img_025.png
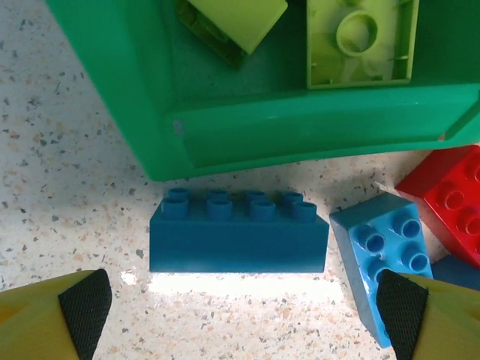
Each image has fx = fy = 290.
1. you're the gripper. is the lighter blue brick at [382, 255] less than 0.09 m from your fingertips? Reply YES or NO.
YES
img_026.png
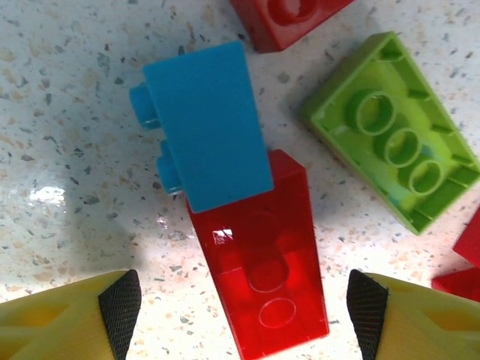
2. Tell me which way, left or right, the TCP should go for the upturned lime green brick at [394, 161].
right
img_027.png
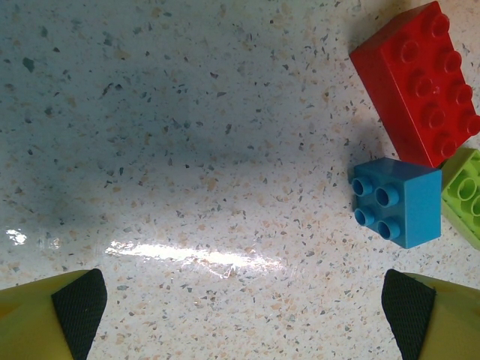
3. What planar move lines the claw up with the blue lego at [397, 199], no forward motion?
right: 0.064 m, up: 0.010 m
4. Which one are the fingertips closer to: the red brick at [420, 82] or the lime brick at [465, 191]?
the red brick
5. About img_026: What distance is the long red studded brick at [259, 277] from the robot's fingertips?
~0.009 m
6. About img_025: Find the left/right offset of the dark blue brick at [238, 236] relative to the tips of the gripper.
left: 0.002 m
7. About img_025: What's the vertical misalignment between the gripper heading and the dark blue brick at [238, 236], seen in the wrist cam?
up: 0.009 m
